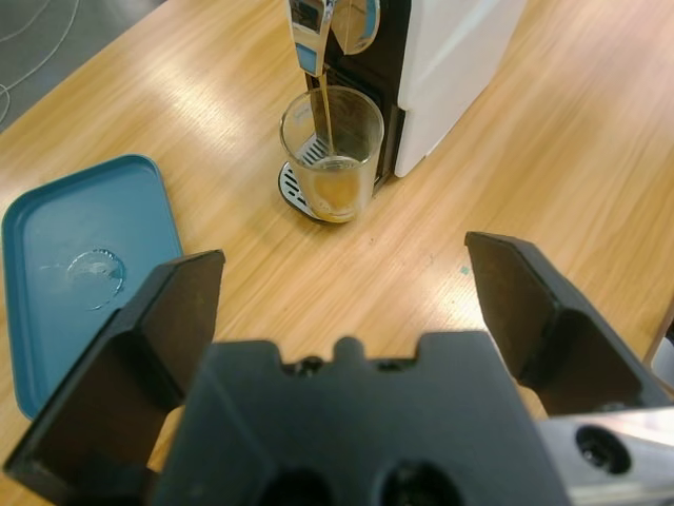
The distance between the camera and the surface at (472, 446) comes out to 1.7 inches.
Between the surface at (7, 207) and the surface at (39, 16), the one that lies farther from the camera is the surface at (39, 16).
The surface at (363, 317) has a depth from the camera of 11.3 inches.
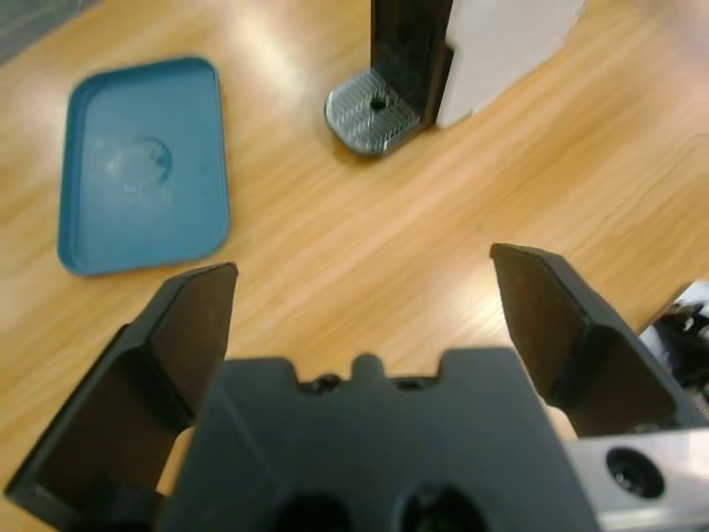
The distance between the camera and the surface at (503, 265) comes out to 4.4 inches.
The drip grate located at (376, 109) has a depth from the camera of 13.1 inches.
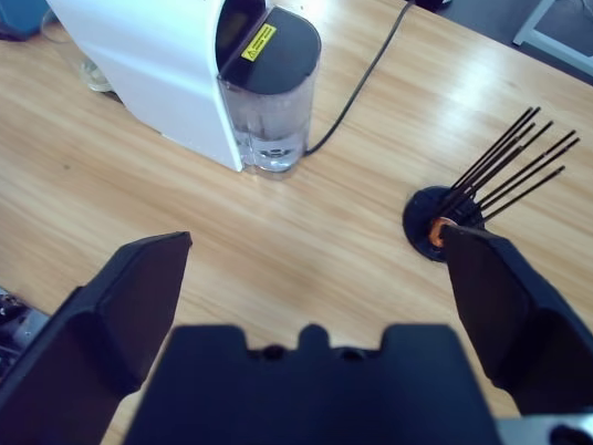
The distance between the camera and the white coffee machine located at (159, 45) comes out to 12.3 inches.
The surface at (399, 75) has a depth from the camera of 20.8 inches.
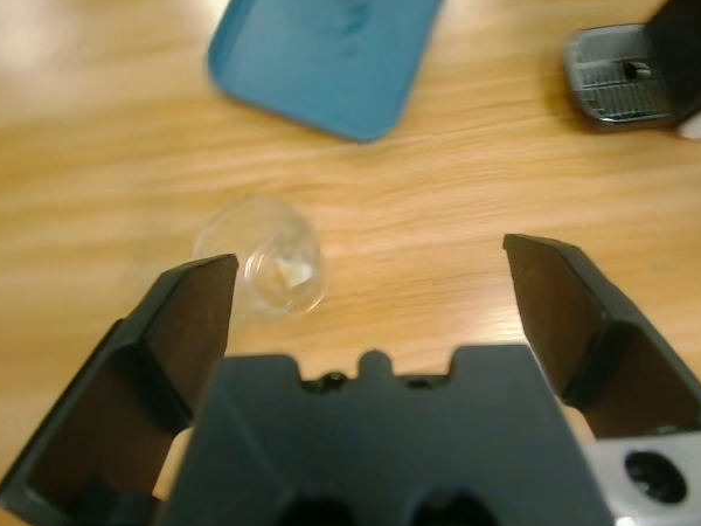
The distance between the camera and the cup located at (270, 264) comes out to 11.2 inches.
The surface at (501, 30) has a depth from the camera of 12.2 inches.
